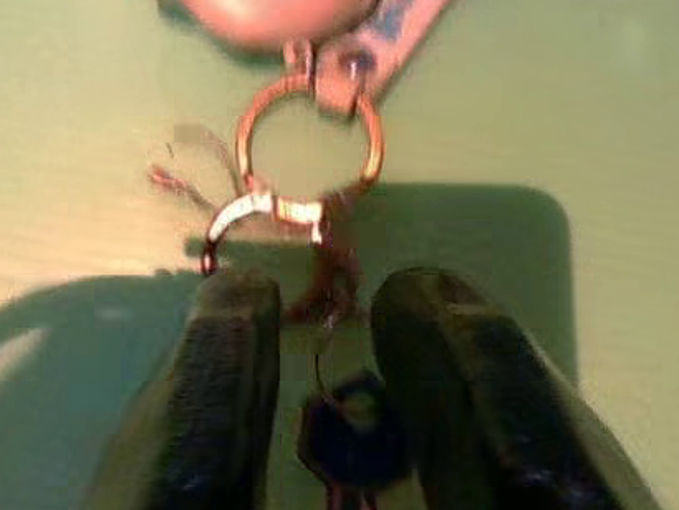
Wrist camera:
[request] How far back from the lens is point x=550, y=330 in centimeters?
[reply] 12.2 centimeters
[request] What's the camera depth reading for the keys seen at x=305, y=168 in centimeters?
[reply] 12.3 centimeters
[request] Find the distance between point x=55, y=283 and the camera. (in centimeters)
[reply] 11.3 centimeters
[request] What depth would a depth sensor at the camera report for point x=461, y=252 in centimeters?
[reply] 12.3 centimeters
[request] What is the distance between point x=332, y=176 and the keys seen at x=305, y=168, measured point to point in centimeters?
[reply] 0.5 centimeters
